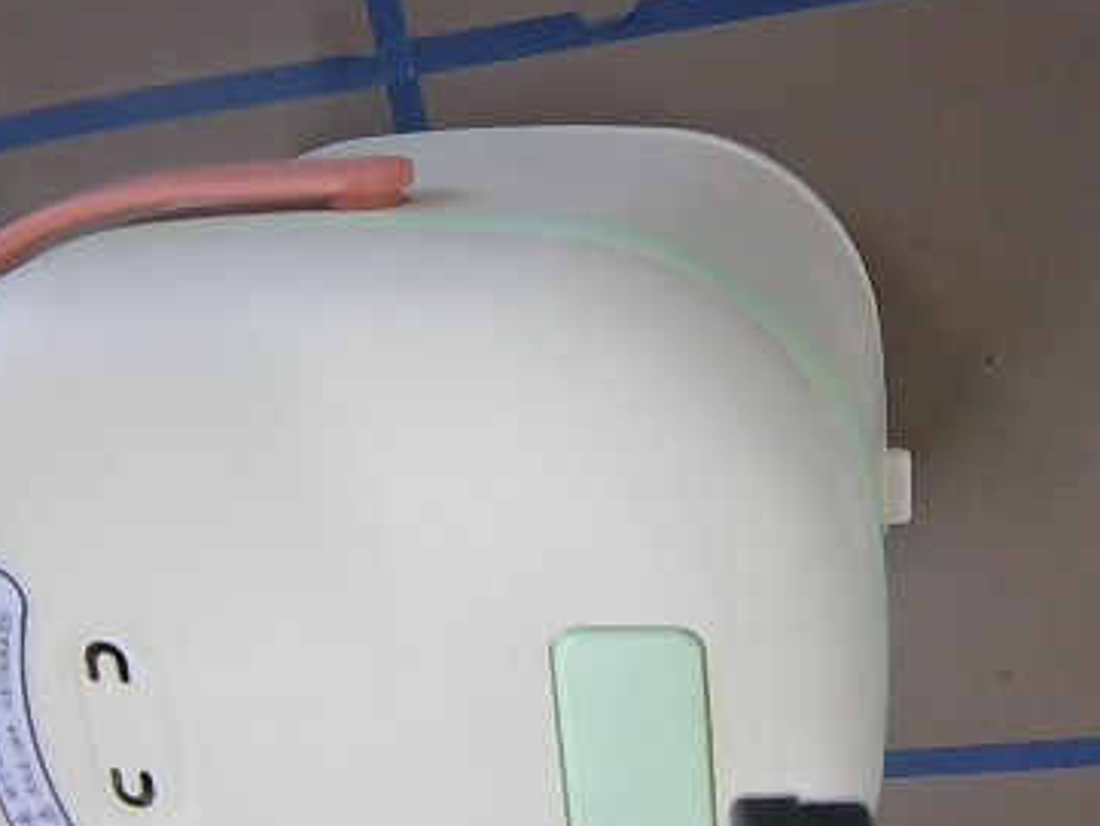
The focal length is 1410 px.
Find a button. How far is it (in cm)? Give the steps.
Position in the image: (632, 684)
Edges: (561, 748), (707, 739)
Span in the image = √((707 − 561)² + (748 − 739)²) = 146 px
Real span ≈ 2.5 cm
Depth = focal length × real span ÷ span in the image = 1410 × 2.5 ÷ 146 = 24.1 cm
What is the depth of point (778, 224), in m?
0.302
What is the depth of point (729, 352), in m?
0.228
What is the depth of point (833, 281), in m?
0.310
